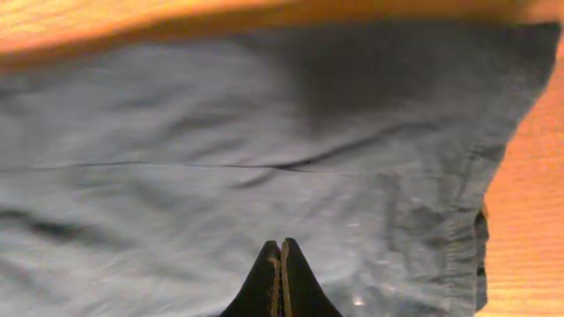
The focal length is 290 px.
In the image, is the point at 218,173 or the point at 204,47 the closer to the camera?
the point at 204,47

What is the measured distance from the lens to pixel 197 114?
0.162 m

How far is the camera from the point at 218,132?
0.541 ft

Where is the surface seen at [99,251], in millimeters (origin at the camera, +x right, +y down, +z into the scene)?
(-147, 77, 230)

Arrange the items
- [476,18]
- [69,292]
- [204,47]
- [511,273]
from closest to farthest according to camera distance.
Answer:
[476,18]
[204,47]
[511,273]
[69,292]

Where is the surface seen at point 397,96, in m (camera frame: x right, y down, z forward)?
(0.057, -0.030, 0.138)

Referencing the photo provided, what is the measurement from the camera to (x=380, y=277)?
0.618 ft

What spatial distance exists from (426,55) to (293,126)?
2.80 inches

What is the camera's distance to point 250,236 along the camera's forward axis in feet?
0.647

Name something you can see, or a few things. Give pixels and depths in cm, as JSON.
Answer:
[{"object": "cloth", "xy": [220, 176], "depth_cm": 17.8}]

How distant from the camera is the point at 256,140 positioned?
0.535 feet

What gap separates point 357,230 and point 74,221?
0.214m

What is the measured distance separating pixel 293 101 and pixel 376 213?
0.082 meters

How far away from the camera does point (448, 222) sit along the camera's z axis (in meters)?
0.163

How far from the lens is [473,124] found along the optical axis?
0.454 feet

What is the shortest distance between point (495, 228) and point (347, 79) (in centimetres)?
12.1

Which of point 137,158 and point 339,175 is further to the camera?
point 137,158

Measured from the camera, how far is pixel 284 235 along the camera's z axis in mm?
189
